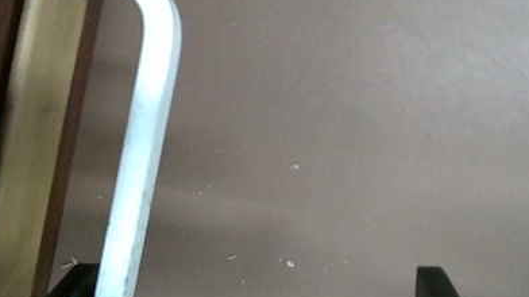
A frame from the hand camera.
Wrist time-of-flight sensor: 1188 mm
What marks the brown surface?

Small, scattered pale specks

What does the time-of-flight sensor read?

The time-of-flight sensor reads 1188 mm.

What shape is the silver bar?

It is long and mostly straight, with a rounded bend near the top.

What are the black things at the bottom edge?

They look like the tips of the gripper's fingers.

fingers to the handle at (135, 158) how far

approximately 6.6 cm

